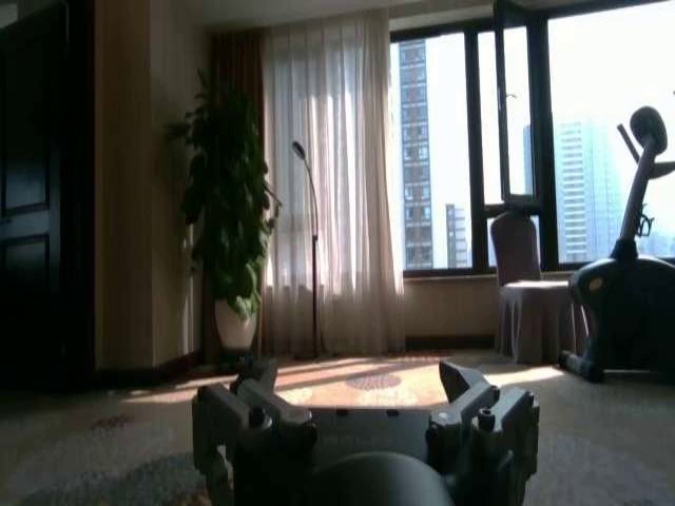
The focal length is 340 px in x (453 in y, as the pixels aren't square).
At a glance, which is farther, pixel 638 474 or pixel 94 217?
pixel 94 217

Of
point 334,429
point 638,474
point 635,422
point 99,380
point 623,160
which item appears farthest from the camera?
point 623,160

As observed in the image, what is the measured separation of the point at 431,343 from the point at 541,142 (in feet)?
5.711

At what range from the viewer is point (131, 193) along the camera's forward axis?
247.5 cm

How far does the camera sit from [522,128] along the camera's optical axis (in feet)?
10.525

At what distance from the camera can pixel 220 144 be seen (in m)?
2.576

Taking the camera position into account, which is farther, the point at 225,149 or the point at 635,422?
the point at 225,149

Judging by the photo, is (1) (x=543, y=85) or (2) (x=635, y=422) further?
(1) (x=543, y=85)

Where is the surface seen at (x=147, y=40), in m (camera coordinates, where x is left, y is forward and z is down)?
(1.422, 2.498, -1.183)

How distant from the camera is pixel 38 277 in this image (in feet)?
8.032

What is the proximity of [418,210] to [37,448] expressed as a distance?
9.570 feet

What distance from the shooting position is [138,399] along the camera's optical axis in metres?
2.151

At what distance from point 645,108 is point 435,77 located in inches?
65.39

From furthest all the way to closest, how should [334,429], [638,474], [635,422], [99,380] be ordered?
[99,380] → [635,422] → [638,474] → [334,429]

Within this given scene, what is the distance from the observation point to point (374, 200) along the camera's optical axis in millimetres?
3129

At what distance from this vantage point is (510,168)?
3132 mm

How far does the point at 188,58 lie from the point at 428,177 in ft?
7.586

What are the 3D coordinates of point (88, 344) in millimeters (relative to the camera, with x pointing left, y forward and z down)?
(1768, 2380, 462)

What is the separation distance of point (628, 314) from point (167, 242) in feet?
10.378

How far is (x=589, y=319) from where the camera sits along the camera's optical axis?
87.39 inches

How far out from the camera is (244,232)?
8.403ft

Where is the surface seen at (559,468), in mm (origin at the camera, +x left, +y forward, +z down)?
(-752, 1172, 550)

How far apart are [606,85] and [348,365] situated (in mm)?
3046
